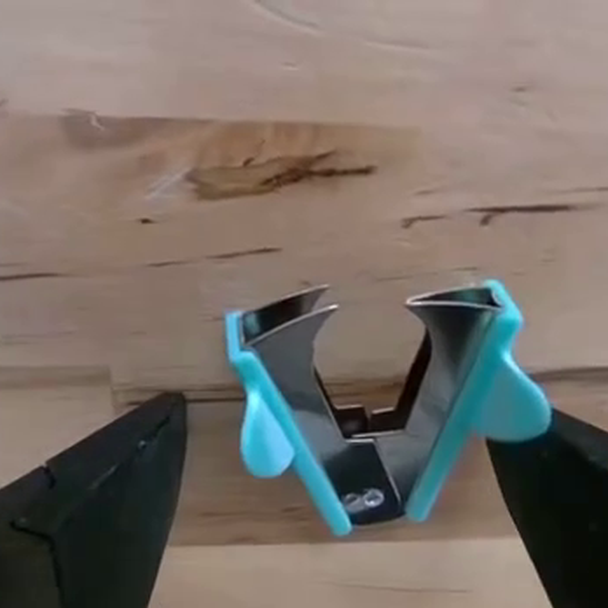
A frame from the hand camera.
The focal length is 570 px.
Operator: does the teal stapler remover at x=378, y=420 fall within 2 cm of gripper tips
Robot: yes
